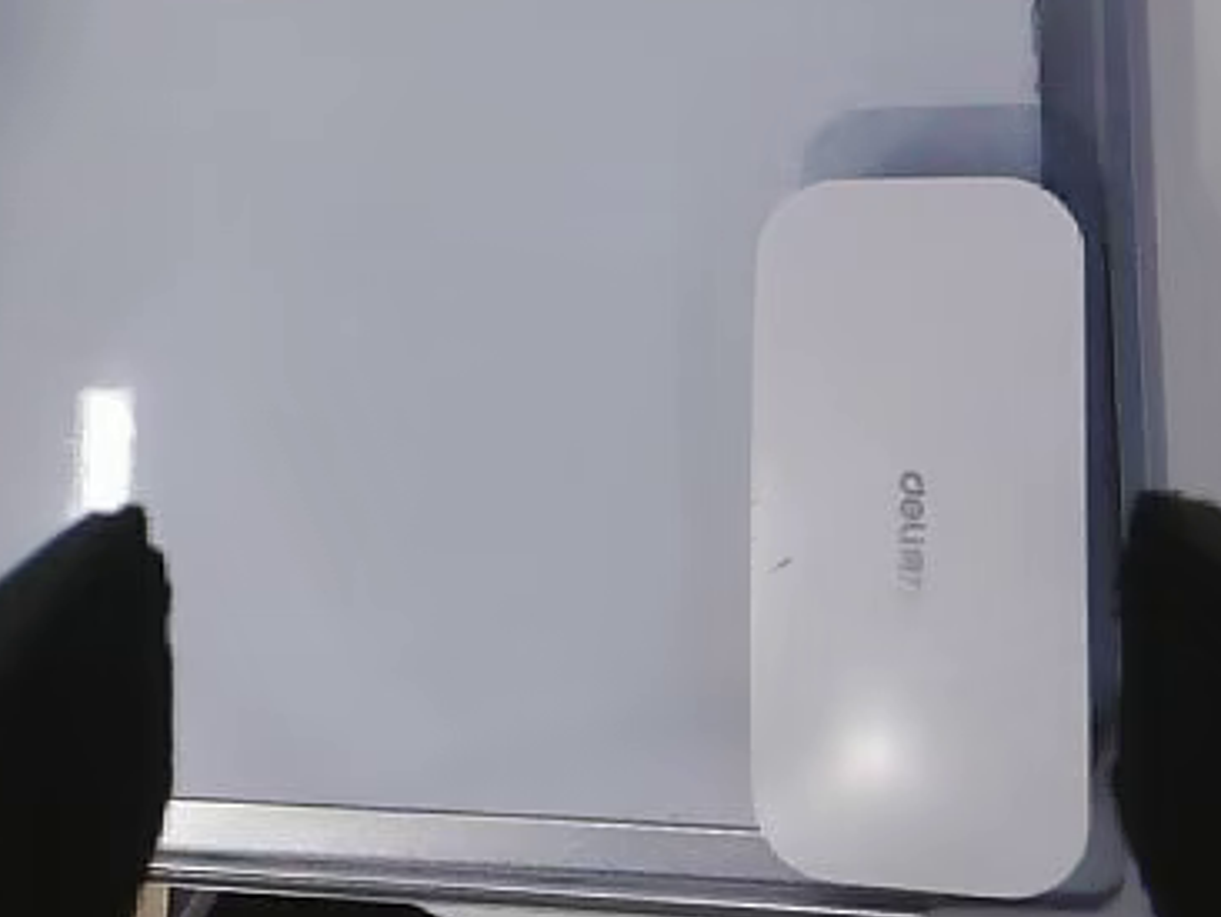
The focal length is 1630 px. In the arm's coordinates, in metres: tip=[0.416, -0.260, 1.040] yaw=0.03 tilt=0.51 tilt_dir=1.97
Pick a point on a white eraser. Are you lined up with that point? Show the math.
White eraser: at (919, 528)
Spot straight below the gripper: (818, 444)
Error right in the image: about 0.018 m
Error up in the image: about -0.016 m
Image right, in the arm's axes = (cos(yaw), sin(yaw)) = (cos(0.03), sin(0.03)) = (1.000, 0.030)
Image up, in the arm's axes = (-sin(yaw), cos(yaw)) = (-0.030, 1.000)
Move = error right * image right + error up * image up = 0.018 * (1.000, 0.030) + (-0.016) * (-0.030, 1.000) = (0.018, -0.015) m
Goal = tip + move = (0.416, -0.260) + (0.018, -0.015) = (0.434, -0.275) m
Length of the move = sqrt(0.018^2 + (-0.015)^2) = 0.023 m
Lined up (within 0.02 m)? 0.023 >= 0.02, so no
